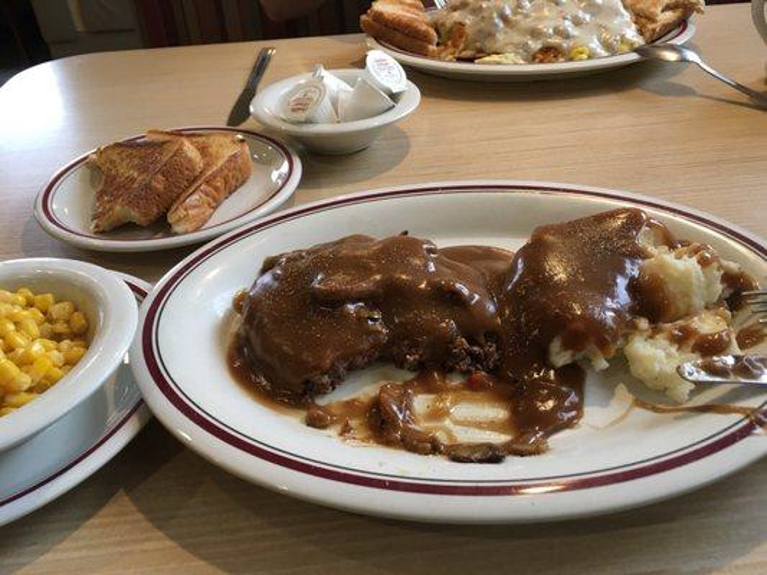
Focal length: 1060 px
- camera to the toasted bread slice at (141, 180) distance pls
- The image puts the toasted bread slice at (141, 180) at a depth of 26.1 inches.
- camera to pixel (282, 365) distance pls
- The image puts pixel (282, 365) at a depth of 20.6 inches.
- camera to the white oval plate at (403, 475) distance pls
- The image puts the white oval plate at (403, 475) at a depth of 18.6 inches.
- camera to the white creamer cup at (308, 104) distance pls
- The image puts the white creamer cup at (308, 104) at a depth of 28.3 inches.
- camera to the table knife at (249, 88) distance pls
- The image puts the table knife at (249, 88) at a depth of 33.5 inches.
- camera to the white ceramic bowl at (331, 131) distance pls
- The image puts the white ceramic bowl at (331, 131) at a depth of 27.7 inches.
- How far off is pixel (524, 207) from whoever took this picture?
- The distance from the camera to pixel (524, 207) is 24.4 inches.
